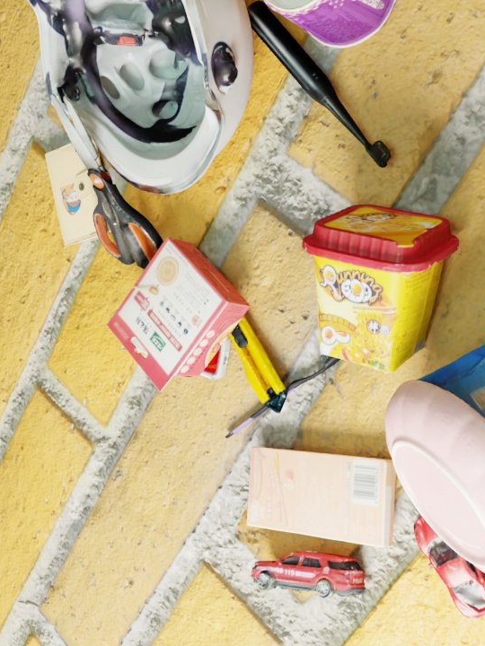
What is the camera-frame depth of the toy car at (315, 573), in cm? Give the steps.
Edges: (252, 567), (365, 584)
Real size across the line of sight ~ 11.8 cm
Apparent size = sqrt((365 - 252)**2 + (584 - 567)**2) = 114 px
Focal length ~ 820 px
Distance = focal length * real size / apparent size = 820 * 11.8 / 114 = 84.9 cm
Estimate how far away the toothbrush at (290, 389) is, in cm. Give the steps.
Edges: (225, 435), (335, 358)
Real size across the line of sight ~ 14.0 cm
Apparent size = sqrt((335 - 225)**2 + (435 - 358)**2) = 134 px
Distance = focal length * real size / apparent size = 820 * 14.0 / 134 = 85.7 cm
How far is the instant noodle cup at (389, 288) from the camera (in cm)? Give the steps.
Edges: (380, 205), (380, 371)
Real size across the line of sight ~ 14.8 cm
Apparent size = 371 - 205 = 166 px
Distance = focal length * real size / apparent size = 820 * 14.8 / 166 = 73.1 cm
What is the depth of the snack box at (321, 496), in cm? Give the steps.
Edges: (248, 491), (394, 505)
Real size across the line of sight ~ 14.8 cm
Apparent size = sqrt((394 - 248)**2 + (505 - 491)**2) = 147 px
Distance = focal length * real size / apparent size = 820 * 14.8 / 147 = 82.6 cm
